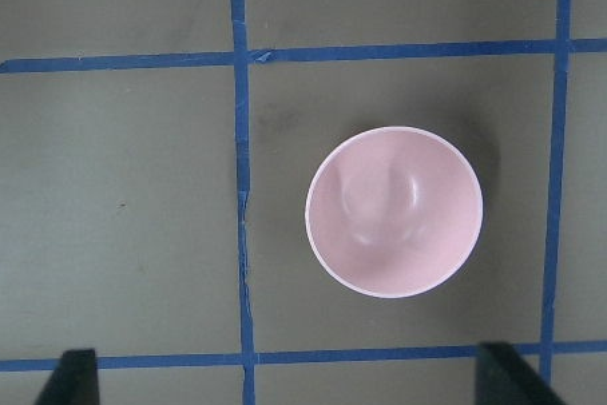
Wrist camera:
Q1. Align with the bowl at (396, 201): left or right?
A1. right

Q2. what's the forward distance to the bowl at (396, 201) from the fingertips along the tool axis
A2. 309 millimeters

